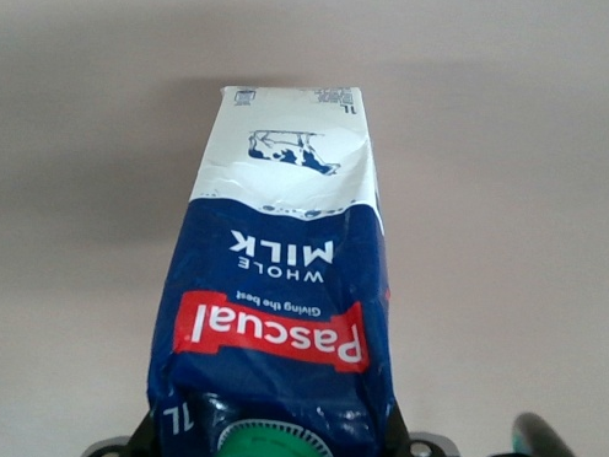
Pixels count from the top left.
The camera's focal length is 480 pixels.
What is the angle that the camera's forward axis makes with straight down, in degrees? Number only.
29

